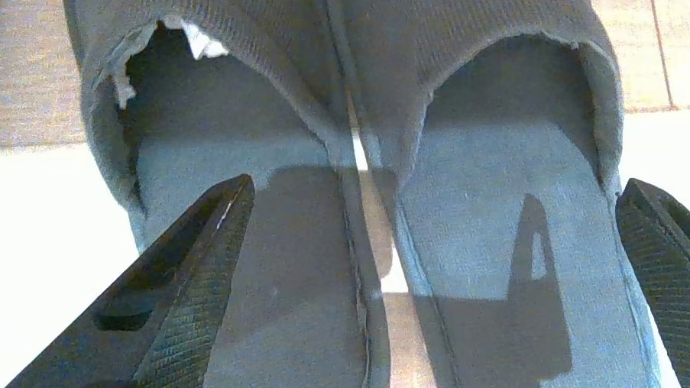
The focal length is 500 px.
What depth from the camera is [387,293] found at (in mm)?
199

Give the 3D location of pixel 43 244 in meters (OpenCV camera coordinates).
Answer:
(-0.128, 0.022, 0.223)

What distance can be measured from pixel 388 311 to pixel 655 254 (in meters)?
0.115

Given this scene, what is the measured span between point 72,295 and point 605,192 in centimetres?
22.6

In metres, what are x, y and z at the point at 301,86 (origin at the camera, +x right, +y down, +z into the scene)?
(-0.016, -0.042, 0.197)

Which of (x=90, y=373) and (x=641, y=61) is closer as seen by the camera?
(x=90, y=373)

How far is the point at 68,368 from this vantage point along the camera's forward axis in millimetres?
71

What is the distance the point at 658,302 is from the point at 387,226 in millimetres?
118

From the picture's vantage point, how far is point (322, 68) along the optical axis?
0.730 feet

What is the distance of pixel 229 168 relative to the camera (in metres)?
0.220

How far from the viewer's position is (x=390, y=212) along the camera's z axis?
0.677 ft

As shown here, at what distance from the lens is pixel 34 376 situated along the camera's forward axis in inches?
2.78

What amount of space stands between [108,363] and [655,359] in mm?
187

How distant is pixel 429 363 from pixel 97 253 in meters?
0.146

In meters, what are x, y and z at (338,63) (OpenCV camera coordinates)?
(-0.002, -0.059, 0.228)

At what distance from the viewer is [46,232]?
0.224 metres

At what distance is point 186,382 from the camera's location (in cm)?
8.5

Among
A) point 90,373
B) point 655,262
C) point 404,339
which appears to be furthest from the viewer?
point 404,339

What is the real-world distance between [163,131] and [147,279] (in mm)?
154

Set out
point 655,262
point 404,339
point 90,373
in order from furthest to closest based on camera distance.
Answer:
point 404,339 → point 655,262 → point 90,373

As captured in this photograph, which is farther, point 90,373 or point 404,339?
point 404,339

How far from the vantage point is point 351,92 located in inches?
8.87
